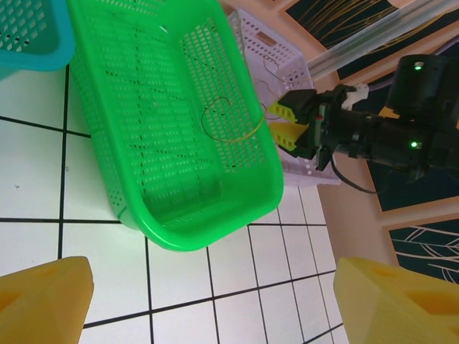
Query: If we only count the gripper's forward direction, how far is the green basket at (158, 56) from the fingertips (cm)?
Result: 43.9
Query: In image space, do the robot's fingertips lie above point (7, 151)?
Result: no
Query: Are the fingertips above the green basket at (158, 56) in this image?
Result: no
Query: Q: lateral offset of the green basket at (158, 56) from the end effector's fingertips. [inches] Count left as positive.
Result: 3.3
